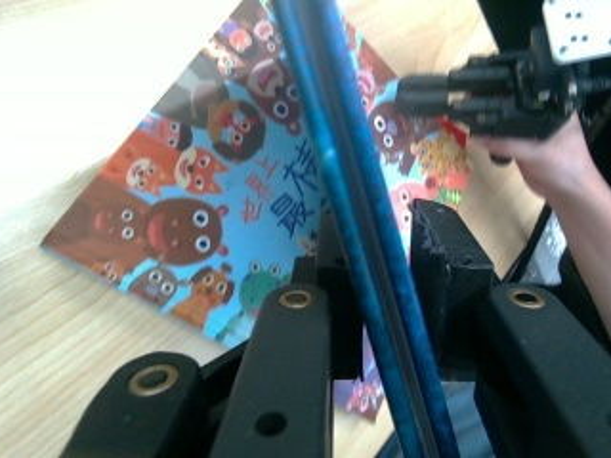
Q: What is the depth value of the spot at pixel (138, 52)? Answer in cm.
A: approx. 27.7 cm
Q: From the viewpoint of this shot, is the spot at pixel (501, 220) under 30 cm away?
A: no
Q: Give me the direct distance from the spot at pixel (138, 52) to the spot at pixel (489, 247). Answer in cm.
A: approx. 37.6 cm
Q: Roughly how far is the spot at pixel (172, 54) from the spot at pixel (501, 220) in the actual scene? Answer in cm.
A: approx. 37.1 cm
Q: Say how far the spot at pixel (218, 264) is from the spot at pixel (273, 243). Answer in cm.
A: approx. 4.1 cm
